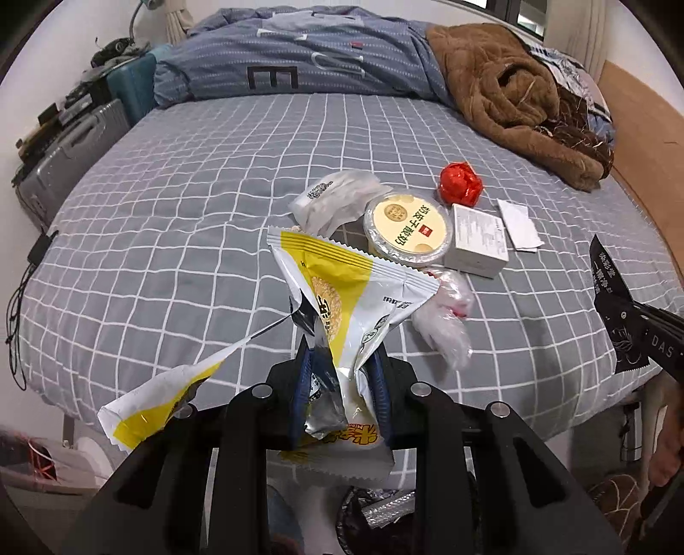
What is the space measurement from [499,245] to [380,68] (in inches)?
25.89

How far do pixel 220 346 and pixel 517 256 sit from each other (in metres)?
0.380

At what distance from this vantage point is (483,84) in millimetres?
511

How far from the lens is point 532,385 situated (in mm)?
203

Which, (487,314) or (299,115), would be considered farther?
(299,115)

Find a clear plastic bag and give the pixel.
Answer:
(443,321)

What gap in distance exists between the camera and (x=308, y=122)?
0.506 metres

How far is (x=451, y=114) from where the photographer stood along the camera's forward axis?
0.633 m

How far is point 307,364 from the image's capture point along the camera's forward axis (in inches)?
3.75

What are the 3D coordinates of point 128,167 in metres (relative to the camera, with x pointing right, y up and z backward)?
(-0.469, 0.251, -0.402)

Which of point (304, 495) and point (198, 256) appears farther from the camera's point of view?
point (198, 256)

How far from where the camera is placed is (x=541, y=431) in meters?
0.178

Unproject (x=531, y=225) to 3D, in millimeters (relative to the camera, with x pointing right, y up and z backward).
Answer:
(303, 88, -330)

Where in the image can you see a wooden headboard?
(642, 141)

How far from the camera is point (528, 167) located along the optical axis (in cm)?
48.8

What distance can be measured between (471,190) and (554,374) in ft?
0.858

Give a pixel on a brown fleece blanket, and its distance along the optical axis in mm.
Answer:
(513, 103), 498 mm

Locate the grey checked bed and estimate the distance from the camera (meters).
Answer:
(170,239), 0.285 meters

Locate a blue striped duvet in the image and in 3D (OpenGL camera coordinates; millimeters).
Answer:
[307, 56], at (-93, 646, -546)

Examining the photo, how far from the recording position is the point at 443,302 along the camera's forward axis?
0.207 metres

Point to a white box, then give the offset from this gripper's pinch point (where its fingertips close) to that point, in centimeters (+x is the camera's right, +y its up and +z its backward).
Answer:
(478, 239), offset (15.7, 8.2, -13.5)

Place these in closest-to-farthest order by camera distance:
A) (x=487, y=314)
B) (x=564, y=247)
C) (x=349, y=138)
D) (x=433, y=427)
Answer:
(x=433, y=427) → (x=487, y=314) → (x=564, y=247) → (x=349, y=138)

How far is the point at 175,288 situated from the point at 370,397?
25.1cm
